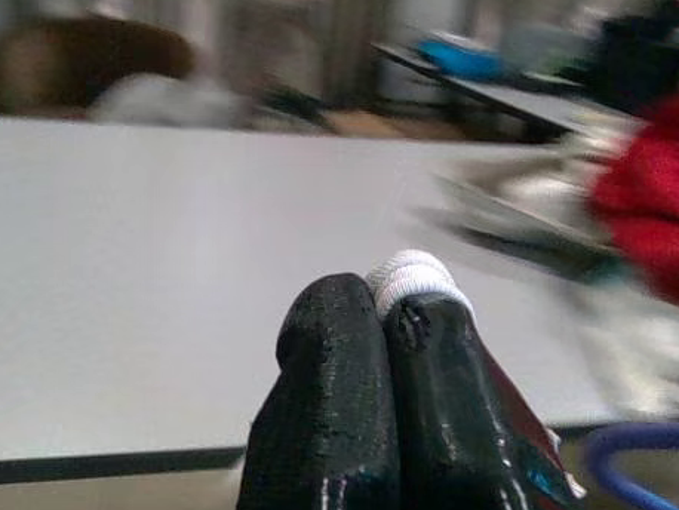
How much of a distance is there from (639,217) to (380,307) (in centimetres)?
50.1

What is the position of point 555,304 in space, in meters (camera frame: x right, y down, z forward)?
(0.178, 0.041, 0.499)

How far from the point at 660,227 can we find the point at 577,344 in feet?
0.43

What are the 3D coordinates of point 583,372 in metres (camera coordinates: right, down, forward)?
(0.166, 0.081, 0.412)

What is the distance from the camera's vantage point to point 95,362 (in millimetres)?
365

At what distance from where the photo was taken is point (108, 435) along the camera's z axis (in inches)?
12.30

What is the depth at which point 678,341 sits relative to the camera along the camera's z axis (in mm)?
426

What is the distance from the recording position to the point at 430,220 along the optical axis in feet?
2.12

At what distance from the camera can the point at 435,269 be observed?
0.09m

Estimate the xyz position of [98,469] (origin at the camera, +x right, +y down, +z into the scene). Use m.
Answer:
(-0.120, 0.107, 0.298)

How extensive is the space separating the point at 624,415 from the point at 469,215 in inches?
11.83

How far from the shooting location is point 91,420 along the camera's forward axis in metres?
0.32

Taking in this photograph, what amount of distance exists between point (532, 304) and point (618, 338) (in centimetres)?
6.9

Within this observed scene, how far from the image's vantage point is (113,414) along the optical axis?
328mm

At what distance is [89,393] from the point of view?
340 mm

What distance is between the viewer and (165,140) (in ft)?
2.85

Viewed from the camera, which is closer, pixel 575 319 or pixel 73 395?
pixel 73 395

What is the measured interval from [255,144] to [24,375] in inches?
23.14

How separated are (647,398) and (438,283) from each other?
36.6cm
